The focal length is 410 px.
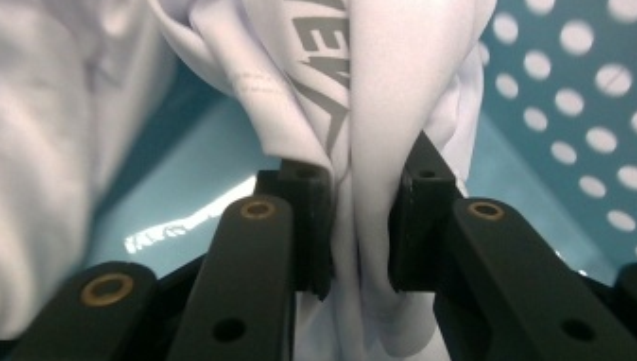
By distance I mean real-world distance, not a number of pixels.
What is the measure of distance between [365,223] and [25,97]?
10.1cm

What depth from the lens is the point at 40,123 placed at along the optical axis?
4.58 inches

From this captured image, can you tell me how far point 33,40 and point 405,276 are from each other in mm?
113

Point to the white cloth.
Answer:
[375,85]

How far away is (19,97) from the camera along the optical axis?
0.114 meters

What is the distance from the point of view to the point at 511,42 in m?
0.130

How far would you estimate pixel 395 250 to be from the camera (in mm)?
84

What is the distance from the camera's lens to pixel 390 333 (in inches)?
3.69

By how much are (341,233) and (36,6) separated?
4.00 inches

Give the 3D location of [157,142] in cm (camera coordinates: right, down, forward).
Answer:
(-5.7, -1.3, 14.6)

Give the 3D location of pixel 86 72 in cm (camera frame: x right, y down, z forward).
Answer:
(-7.7, -3.5, 13.6)

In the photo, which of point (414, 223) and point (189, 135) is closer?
point (414, 223)

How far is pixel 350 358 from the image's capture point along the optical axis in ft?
0.316

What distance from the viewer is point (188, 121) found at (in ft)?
0.485

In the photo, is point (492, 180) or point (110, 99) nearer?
point (110, 99)

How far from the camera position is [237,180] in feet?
0.479

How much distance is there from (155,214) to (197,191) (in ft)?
0.052

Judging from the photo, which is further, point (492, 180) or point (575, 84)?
point (492, 180)
